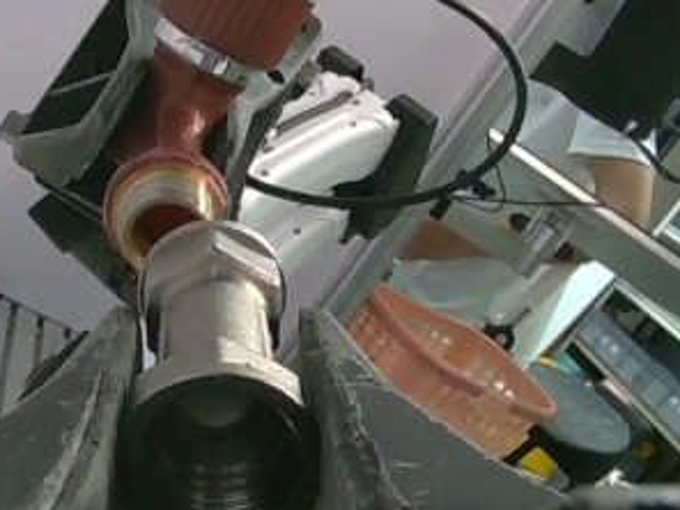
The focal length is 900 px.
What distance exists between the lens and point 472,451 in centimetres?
9.1

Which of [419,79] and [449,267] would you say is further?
[449,267]

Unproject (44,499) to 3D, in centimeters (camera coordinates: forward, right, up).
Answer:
(7.3, -2.5, -2.1)

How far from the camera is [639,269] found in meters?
1.073

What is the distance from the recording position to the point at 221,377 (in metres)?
0.109

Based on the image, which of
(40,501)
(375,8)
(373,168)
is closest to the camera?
(40,501)

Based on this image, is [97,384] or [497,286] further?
[497,286]

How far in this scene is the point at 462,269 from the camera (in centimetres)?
115.6

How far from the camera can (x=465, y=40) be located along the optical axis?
0.878 meters

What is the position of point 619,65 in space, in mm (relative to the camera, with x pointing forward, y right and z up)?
(994, 297, 205)

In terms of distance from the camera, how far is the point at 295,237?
611 millimetres

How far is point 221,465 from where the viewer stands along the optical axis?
12.0 centimetres

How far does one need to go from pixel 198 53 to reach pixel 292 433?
0.128 meters

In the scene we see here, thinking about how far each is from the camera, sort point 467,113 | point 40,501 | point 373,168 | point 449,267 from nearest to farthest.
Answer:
point 40,501 < point 373,168 < point 467,113 < point 449,267

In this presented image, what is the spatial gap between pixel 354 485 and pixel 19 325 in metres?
0.823

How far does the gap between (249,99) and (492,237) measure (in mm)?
855

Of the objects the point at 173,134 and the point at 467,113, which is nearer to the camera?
the point at 173,134

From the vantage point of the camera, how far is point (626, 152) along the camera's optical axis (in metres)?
1.061

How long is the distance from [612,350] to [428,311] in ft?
12.850

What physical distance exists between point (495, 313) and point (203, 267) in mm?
1093

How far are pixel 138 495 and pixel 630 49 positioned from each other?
96.9cm

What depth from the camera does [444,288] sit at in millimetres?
1165

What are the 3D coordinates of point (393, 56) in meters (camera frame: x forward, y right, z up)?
(0.864, 0.050, 0.191)
